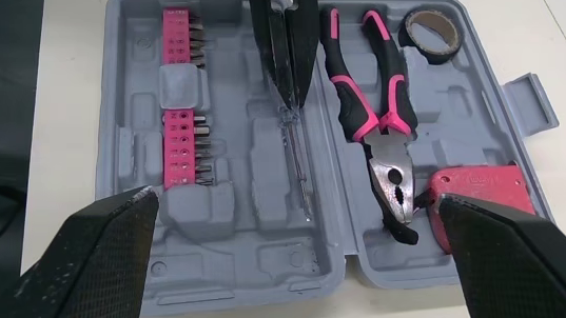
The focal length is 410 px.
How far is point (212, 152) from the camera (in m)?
0.232
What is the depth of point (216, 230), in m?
0.211
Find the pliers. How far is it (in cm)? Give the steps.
Pixel: (385, 134)
Endpoints: (344, 132), (414, 114)
Span in pixels = √((414 - 344)² + (132 - 114)²) = 72 px
Real span ≈ 4.6 cm
Distance = focal length · real span / span in pixels = 410 · 4.6 / 72 = 26.2 cm
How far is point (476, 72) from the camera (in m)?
0.277
